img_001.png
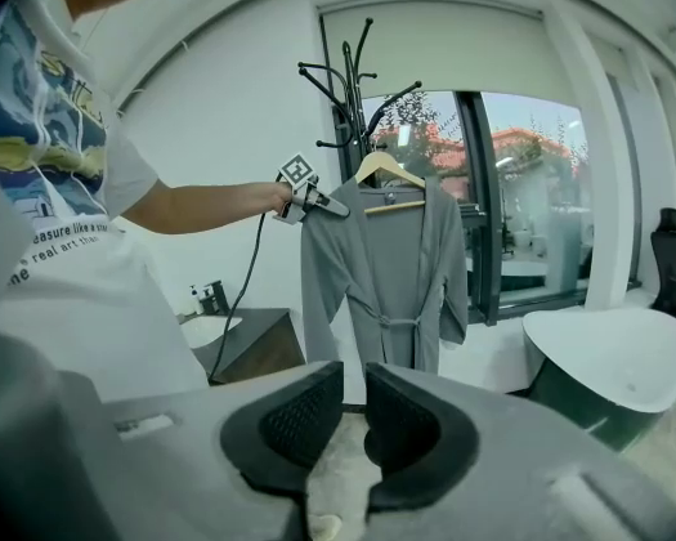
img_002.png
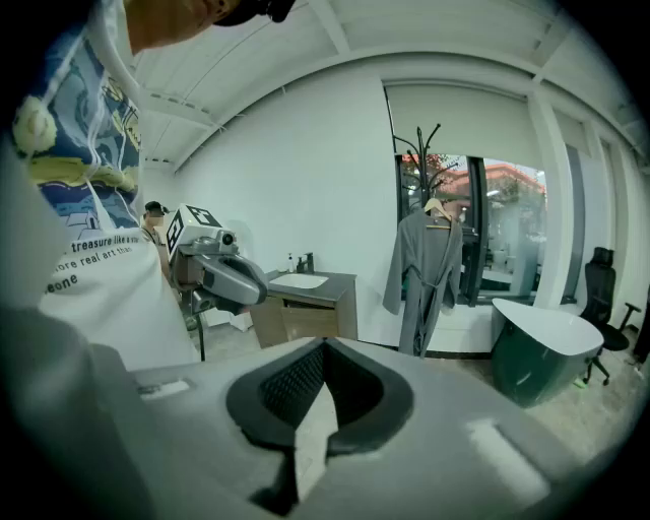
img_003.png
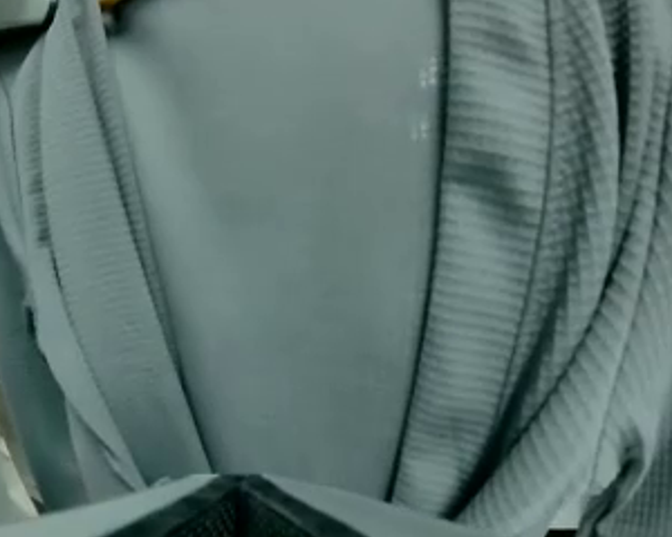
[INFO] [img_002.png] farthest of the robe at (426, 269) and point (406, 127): Point (406, 127)
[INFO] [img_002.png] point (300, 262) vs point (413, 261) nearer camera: Point (413, 261)
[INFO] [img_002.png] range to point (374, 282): 117.3 centimetres
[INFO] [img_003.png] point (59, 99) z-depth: 12.9 centimetres
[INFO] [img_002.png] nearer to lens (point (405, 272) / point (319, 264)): Point (405, 272)
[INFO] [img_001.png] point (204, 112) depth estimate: 82.3 centimetres
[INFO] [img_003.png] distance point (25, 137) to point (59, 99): 3.6 centimetres
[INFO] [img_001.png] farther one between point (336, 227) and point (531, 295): Point (531, 295)
